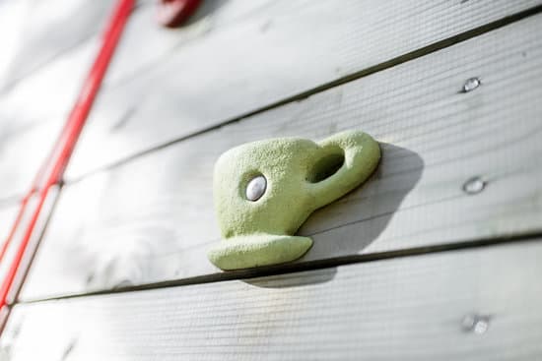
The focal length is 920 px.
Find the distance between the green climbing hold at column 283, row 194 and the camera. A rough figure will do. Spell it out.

Six hundred sixty-six millimetres.

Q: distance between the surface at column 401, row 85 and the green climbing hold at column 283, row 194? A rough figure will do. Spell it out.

One hundred twenty-five millimetres.

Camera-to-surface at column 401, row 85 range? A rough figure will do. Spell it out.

Six hundred ninety-five millimetres.

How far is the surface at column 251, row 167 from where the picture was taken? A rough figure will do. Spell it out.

Six hundred ninety-five millimetres.

